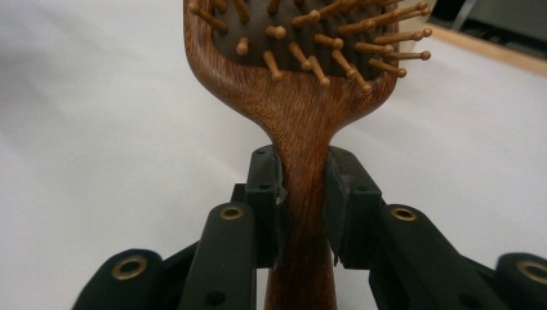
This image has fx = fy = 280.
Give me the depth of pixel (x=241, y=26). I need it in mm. ~82 mm
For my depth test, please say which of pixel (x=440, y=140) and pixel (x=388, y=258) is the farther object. pixel (x=440, y=140)
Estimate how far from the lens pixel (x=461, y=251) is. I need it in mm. ~176 mm
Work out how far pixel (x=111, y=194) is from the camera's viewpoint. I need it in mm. ~188 mm
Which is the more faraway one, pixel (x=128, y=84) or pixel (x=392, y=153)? pixel (x=128, y=84)
